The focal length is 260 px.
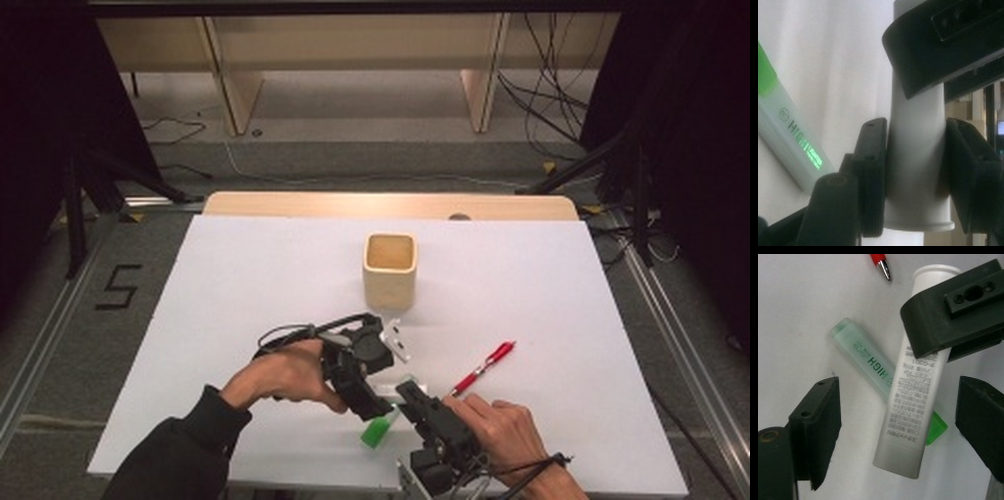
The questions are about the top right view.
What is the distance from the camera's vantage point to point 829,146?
20.2 cm

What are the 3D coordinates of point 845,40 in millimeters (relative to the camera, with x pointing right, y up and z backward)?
(-30, 71, -227)

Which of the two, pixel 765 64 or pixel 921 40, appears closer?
pixel 921 40

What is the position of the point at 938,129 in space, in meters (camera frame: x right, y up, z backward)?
(0.018, -0.002, -0.080)

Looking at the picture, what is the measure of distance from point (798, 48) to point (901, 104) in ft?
0.378

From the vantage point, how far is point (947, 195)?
3.02 inches

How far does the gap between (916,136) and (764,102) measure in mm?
83

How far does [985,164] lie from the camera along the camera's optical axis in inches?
2.40

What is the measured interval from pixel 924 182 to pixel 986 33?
0.139 feet

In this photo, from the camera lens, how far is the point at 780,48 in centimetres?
15.7

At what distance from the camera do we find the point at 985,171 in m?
0.061

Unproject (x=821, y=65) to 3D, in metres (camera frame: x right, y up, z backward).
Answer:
(-0.044, 0.042, -0.194)

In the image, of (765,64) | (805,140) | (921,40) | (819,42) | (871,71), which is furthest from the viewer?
(871,71)

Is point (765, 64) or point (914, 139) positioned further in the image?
point (765, 64)

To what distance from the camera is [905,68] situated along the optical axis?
67 millimetres

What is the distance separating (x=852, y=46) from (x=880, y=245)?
0.696ft

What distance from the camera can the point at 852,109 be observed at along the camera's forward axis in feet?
0.778

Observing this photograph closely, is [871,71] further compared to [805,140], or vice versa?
[871,71]

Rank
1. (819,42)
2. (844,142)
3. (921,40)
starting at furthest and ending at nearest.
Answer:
(844,142) → (819,42) → (921,40)

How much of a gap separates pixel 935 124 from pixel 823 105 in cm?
13.0

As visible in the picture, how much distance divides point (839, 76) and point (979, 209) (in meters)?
0.175

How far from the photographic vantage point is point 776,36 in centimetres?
15.4

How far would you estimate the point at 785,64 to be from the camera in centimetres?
16.0
